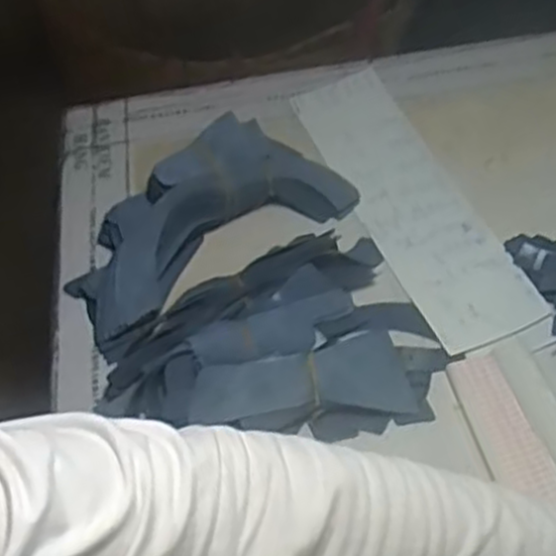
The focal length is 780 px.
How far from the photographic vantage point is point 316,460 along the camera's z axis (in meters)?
0.327

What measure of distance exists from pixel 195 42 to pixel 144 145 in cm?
116.9

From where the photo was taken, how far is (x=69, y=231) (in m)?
0.669

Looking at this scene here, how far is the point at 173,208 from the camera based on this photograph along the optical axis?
0.609 meters

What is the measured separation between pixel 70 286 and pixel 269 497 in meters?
0.371

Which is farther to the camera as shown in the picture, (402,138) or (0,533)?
(402,138)

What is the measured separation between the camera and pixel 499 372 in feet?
1.829

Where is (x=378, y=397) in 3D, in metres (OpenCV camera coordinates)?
(0.070, 0.083, 0.543)

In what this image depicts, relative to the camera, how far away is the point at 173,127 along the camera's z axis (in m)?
0.754

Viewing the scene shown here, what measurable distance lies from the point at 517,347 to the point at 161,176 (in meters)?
0.307

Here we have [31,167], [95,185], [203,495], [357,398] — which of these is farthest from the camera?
[31,167]

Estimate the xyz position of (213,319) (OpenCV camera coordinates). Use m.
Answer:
(-0.046, 0.030, 0.574)

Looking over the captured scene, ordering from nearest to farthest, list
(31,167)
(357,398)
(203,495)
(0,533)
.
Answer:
(0,533) → (203,495) → (357,398) → (31,167)

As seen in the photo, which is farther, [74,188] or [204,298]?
[74,188]

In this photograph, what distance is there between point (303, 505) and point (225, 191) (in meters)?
0.355

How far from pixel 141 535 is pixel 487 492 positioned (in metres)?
0.164

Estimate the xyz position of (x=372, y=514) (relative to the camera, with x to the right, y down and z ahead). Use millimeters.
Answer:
(39, 98, 325)

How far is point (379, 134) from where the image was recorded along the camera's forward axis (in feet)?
2.339

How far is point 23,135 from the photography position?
6.196 ft

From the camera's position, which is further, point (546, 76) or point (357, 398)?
point (546, 76)

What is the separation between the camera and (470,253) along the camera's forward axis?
628 millimetres

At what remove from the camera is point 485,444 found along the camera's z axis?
524 mm

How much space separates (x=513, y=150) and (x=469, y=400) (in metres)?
0.254
